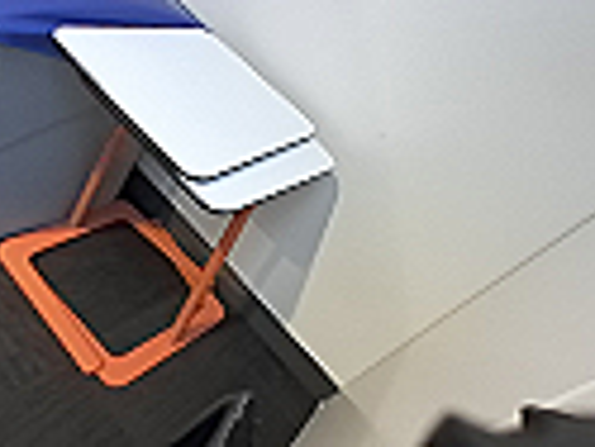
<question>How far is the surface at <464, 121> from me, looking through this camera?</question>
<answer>0.882 metres.</answer>
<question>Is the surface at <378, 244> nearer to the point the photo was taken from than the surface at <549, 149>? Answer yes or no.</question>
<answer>No.</answer>
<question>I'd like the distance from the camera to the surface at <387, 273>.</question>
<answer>1.083 metres.</answer>
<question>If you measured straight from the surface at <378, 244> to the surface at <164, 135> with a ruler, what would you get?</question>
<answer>0.603 metres.</answer>
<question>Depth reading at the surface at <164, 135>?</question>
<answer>0.673 metres.</answer>
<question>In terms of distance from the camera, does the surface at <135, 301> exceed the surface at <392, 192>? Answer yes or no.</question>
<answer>Yes.</answer>
